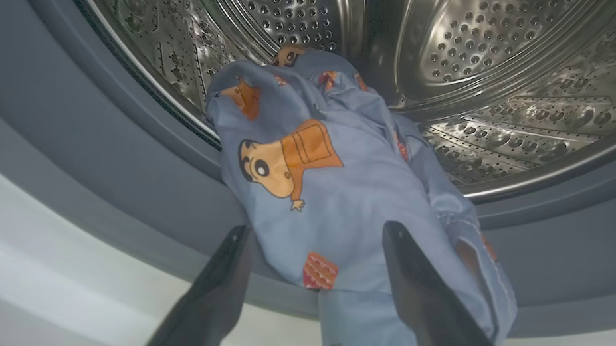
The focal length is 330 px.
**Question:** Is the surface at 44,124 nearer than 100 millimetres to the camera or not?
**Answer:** No

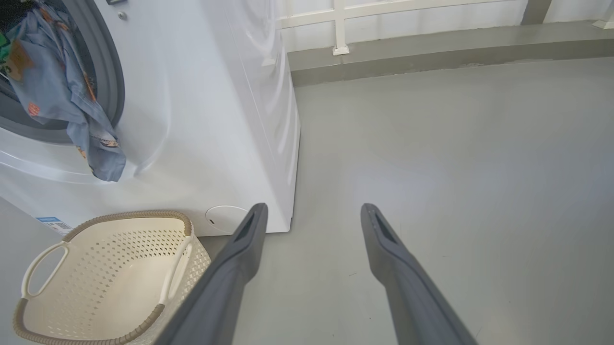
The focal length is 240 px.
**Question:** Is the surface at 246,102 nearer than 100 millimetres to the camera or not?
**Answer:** No

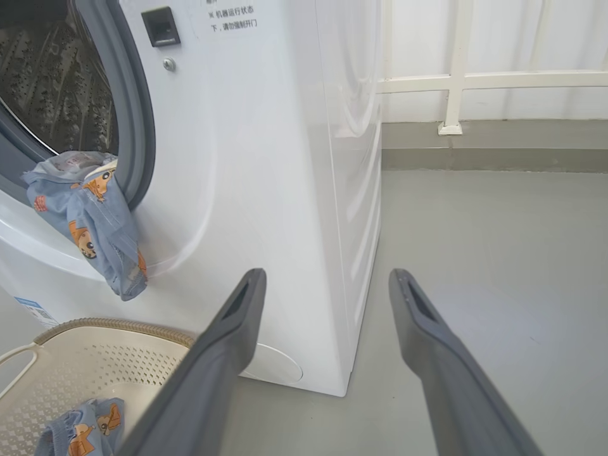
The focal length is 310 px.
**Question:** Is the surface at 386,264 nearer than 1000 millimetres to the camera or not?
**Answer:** Yes

